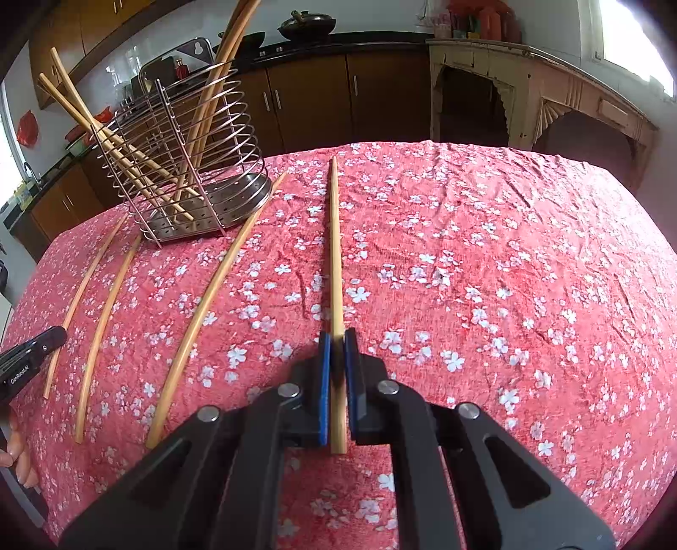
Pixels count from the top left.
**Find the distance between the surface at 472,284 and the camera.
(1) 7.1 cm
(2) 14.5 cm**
2

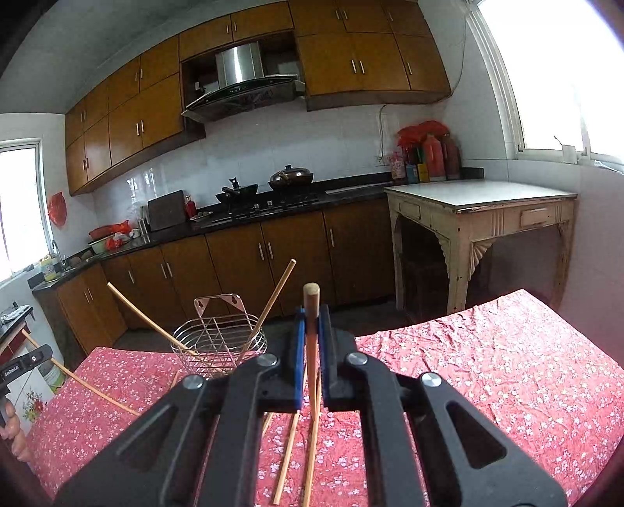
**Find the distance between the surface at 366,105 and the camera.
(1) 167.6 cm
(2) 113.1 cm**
1

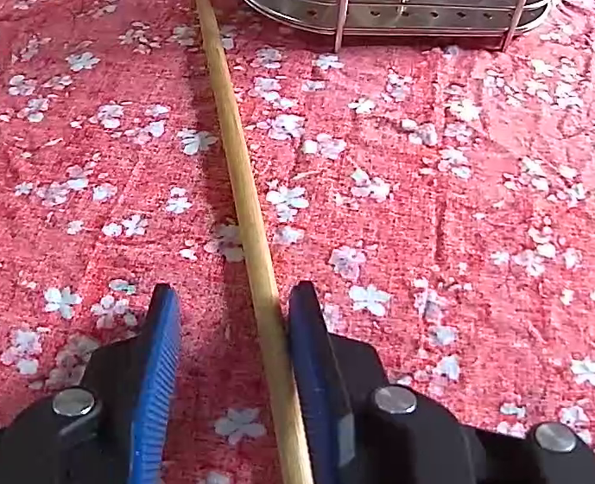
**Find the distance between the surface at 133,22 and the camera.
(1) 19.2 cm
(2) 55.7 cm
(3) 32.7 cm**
1

